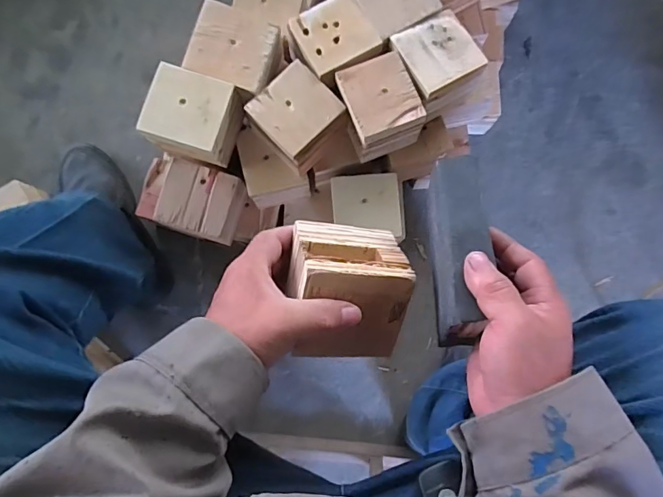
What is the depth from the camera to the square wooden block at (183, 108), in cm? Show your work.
Edge pixels: (144, 99), (239, 130)
Real size parallel to the image plane ≈ 12.7 cm
Size in pixels = √((239 - 144)² + (130 - 99)²) = 100 px
Focal length ≈ 470 px
Depth = focal length · real size / size in pixels = 470 · 12.7 / 100 = 59.7 cm
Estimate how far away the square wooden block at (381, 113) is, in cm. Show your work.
Edge pixels: (362, 62), (397, 150)
Real size parallel to the image plane ≈ 12.4 cm
Size in pixels = √((397 - 362)² + (150 - 62)²) = 95 px
Depth = focal length · real size / size in pixels = 470 · 12.4 / 95 = 61.3 cm
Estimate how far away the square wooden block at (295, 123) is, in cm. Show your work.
Edge pixels: (255, 96), (318, 160)
Real size parallel to the image plane ≈ 11.7 cm
Size in pixels = √((318 - 255)² + (160 - 96)²) = 90 px
Depth = focal length · real size / size in pixels = 470 · 11.7 / 90 = 61.1 cm
